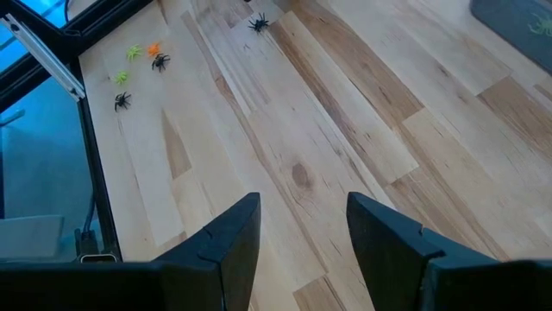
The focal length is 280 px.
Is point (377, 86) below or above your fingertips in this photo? above
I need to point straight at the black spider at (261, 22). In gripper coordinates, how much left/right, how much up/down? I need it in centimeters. left by 4.0, up by 9.4
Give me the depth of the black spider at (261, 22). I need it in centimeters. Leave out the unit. 41.2
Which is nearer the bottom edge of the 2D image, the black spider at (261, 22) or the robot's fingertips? the robot's fingertips
